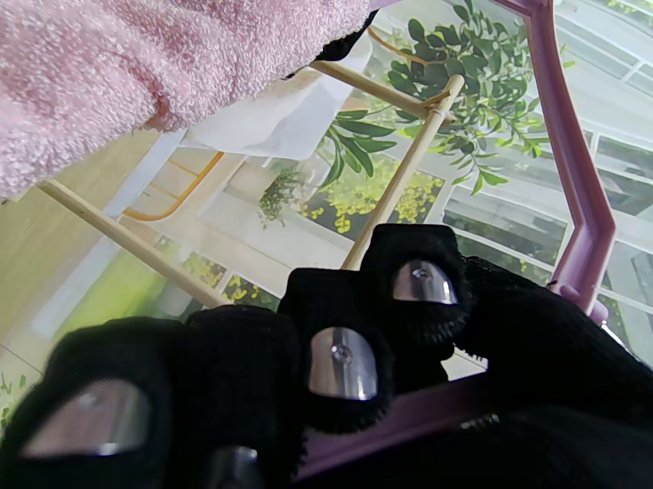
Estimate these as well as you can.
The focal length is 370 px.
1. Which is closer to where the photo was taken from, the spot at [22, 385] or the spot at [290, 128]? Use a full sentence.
Checking the spot at [22, 385] against the spot at [290, 128], the one with less depth is the spot at [22, 385].
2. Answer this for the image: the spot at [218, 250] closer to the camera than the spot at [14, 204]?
no
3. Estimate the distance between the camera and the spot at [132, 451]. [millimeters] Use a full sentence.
The picture puts the spot at [132, 451] at a depth of 46 millimetres.
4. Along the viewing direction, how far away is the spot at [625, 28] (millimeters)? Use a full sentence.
The spot at [625, 28] is at a depth of 694 millimetres.
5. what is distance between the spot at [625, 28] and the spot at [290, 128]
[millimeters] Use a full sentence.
In the real scene, the spot at [625, 28] and the spot at [290, 128] are separated by 649 millimetres, point to point.
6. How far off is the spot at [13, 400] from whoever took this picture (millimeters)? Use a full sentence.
The spot at [13, 400] is at a depth of 486 millimetres.
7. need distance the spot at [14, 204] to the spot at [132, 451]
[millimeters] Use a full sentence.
The spot at [132, 451] lies at a distance from the spot at [14, 204] of about 488 millimetres.
